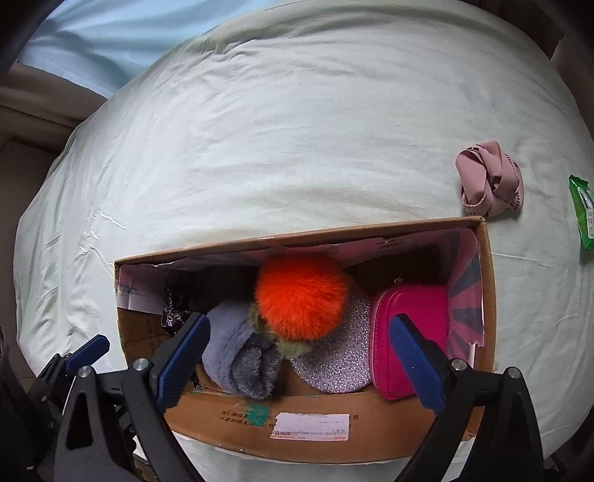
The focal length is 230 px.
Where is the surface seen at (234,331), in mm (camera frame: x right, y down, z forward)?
(-52, 65, 176)

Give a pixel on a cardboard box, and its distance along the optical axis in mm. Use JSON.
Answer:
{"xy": [307, 437], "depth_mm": 138}

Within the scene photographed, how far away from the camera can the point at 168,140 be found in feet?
0.98

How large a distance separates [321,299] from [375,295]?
0.212ft

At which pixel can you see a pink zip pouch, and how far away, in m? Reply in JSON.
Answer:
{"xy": [388, 358], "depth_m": 0.154}

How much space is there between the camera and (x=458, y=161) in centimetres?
16.9

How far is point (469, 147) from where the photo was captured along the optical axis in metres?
0.18

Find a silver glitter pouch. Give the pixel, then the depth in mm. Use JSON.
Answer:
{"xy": [334, 359], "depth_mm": 193}

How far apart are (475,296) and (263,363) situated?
0.572 feet

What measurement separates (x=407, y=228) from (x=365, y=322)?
105 mm

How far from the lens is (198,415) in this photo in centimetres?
17.1

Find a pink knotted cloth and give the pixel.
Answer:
(489, 183)

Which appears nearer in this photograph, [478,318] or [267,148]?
[478,318]

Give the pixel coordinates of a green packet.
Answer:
(583,211)

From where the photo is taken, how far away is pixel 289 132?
24.2cm

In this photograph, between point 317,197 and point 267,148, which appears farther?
point 267,148

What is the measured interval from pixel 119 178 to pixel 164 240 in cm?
21.9

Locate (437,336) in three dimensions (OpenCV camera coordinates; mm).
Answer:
(116, 69, 154)

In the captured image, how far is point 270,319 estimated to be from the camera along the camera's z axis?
159 millimetres

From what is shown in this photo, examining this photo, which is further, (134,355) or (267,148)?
(267,148)

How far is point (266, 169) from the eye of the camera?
245 millimetres

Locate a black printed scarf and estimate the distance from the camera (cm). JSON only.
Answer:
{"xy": [172, 309], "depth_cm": 21.1}

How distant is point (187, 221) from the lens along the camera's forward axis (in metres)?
0.27
